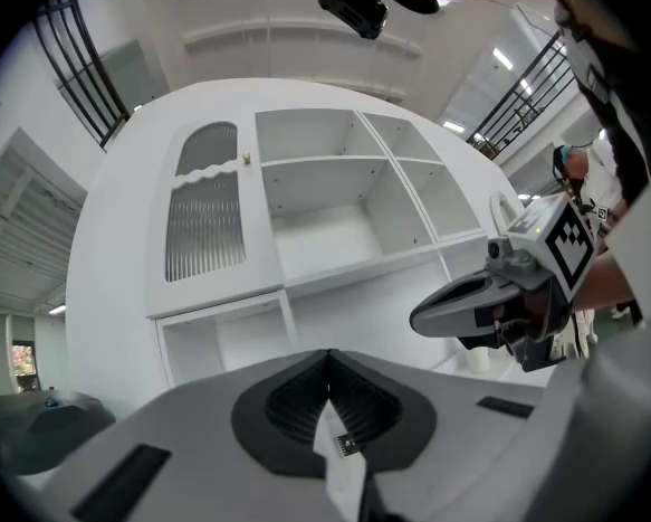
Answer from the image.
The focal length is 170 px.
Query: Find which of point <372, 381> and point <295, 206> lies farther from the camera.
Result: In this photo, of point <372, 381> and point <295, 206>, the more distant one is point <295, 206>.
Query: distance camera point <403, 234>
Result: Relative to the camera, point <403, 234> sits at a depth of 51.1 centimeters.
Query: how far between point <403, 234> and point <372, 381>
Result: The Euclidean distance from point <403, 234> to point <372, 381> measures 52.3 centimeters.
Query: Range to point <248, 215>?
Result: Looking through the camera, point <248, 215> is about 33.1 centimeters away.
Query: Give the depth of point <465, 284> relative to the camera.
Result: Point <465, 284> sits 15.7 centimeters from the camera.
